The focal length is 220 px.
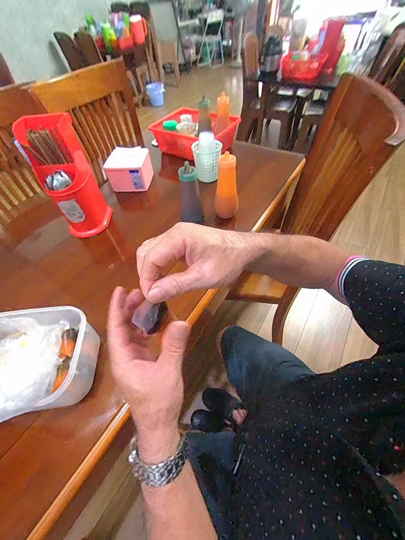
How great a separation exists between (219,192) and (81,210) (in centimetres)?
37.7

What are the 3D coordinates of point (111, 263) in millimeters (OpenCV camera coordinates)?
(-334, -25, 821)

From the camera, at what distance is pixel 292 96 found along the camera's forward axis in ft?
6.807

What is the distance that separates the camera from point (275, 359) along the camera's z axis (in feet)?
1.963

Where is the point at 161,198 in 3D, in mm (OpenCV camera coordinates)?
(-158, -279, 870)

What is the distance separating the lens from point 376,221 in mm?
1534

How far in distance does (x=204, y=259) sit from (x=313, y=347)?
1.125 m

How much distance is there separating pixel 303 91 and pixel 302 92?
0.033 feet

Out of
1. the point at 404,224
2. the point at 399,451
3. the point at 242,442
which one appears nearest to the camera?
the point at 399,451

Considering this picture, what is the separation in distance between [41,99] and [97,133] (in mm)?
219

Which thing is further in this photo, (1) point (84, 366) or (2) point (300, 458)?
(1) point (84, 366)

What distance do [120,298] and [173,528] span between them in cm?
23.5

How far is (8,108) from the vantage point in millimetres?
733

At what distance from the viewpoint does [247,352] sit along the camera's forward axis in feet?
2.026

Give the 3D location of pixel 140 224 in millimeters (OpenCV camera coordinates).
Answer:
(-250, -185, 906)

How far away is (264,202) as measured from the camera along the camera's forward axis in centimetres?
117.6

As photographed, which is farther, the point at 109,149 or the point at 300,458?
the point at 109,149

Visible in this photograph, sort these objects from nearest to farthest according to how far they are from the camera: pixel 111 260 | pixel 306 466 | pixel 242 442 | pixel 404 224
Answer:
pixel 306 466, pixel 242 442, pixel 111 260, pixel 404 224

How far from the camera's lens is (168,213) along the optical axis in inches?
35.04

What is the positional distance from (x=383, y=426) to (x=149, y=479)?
224 millimetres

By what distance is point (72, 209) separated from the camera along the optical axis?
59.0cm

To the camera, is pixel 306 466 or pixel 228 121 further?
pixel 228 121

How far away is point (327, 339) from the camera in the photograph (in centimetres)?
111.1
